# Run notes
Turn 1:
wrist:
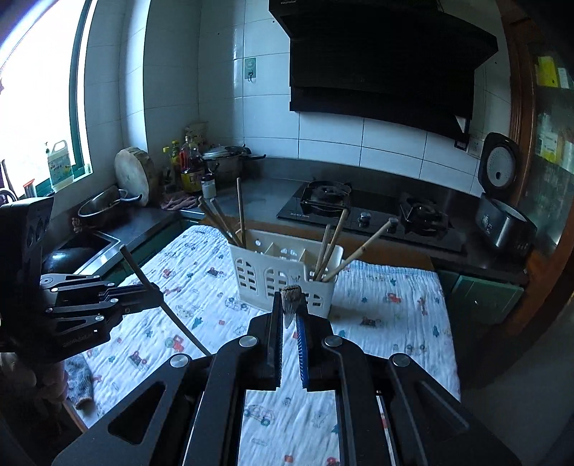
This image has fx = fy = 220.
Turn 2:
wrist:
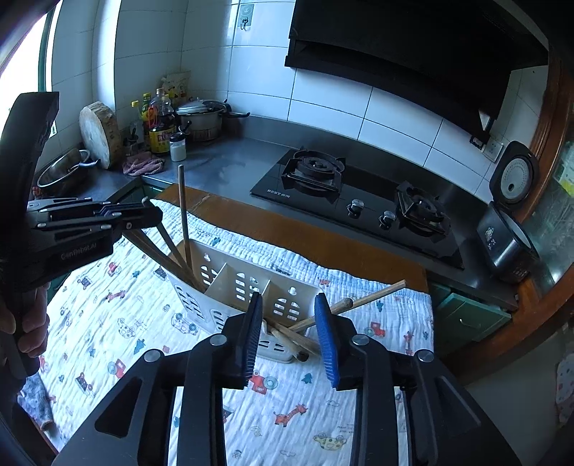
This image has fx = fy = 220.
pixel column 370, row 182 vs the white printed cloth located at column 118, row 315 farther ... Pixel column 370, row 182.
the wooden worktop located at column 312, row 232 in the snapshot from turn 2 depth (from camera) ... 54.9 cm.
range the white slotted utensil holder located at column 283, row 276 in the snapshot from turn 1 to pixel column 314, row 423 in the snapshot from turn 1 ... 24.3 cm.
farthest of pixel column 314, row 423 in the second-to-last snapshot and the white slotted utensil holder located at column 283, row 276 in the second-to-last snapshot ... The white slotted utensil holder located at column 283, row 276 in the second-to-last snapshot.
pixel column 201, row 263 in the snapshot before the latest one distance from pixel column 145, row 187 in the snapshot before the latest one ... 55.1 cm.
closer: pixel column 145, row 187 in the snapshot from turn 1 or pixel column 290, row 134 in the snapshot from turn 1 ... Pixel column 145, row 187 in the snapshot from turn 1.
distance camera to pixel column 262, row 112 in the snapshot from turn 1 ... 104.5 cm.
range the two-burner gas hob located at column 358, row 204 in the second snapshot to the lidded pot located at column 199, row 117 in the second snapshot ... 74.1 cm.
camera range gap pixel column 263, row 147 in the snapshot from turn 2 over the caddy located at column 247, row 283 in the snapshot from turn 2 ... 62.3 cm.
